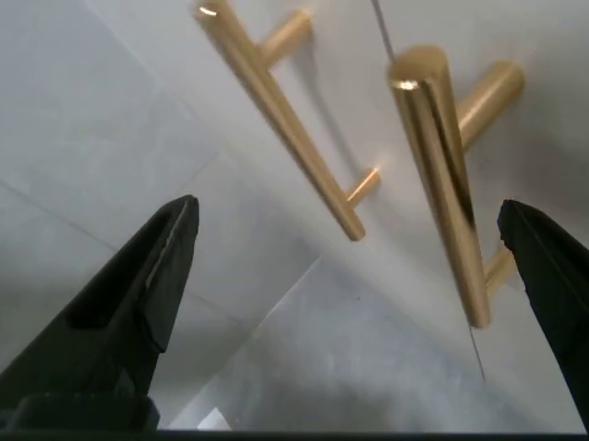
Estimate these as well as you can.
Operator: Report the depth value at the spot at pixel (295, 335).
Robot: Somewhere near 81.2 cm.
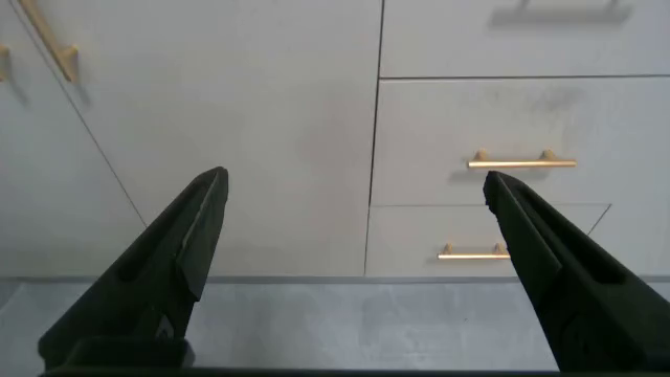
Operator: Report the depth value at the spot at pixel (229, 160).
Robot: Somewhere near 56.3 cm.
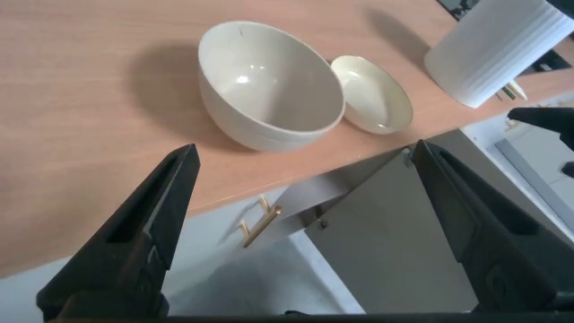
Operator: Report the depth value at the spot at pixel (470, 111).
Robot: Somewhere near 59.7 cm.
